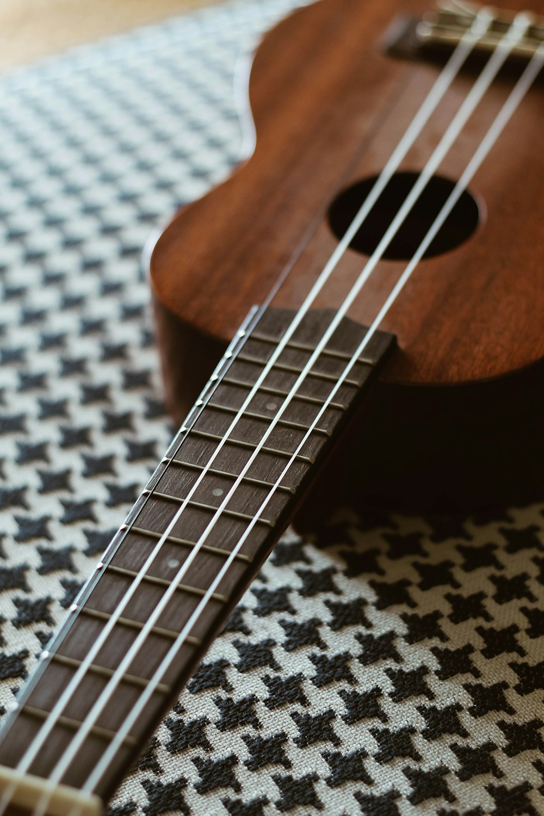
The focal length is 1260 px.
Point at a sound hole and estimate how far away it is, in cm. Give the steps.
Location: (412, 220)
Edges: (328, 215), (478, 217)
Span in the image = √((478 − 328)² + (217 − 215)²) = 150 px
True span ≈ 4.7 cm
Depth = focal length × true span ÷ span in the image = 1260 × 4.7 ÷ 150 = 39.5 cm
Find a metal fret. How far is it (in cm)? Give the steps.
Location: (229, 476)
Edges: (162, 459), (294, 492)
Span in the image = √((294 − 162)² + (492 − 459)²) = 136 px
True span ≈ 3.3 cm
Depth = focal length × true span ÷ span in the image = 1260 × 3.3 ÷ 136 = 30.6 cm
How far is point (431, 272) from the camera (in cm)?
35.0
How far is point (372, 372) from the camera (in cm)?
32.3
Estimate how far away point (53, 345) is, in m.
0.412
